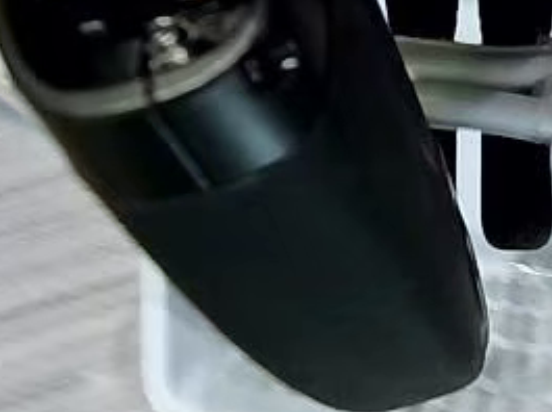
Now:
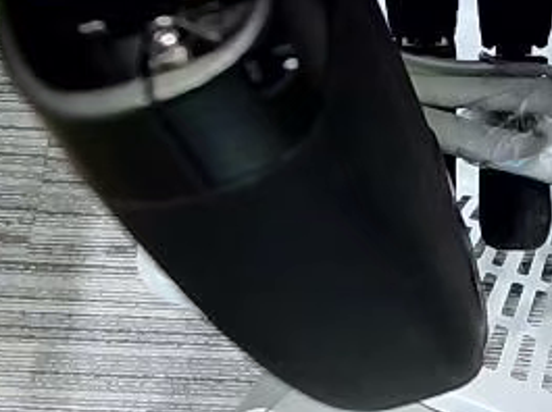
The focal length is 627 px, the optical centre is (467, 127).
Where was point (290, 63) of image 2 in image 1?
on the gripper
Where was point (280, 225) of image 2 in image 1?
on the gripper
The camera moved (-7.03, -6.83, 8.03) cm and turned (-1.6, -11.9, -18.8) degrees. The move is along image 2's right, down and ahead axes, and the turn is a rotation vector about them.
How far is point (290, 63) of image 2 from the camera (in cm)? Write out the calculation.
Match in image 1: it moves with the camera, so can't triangulate
Depth by eye ≈ 5.3 cm
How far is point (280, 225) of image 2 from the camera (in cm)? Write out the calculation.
Match in image 1: it moves with the camera, so can't triangulate
Depth by eye ≈ 6.0 cm
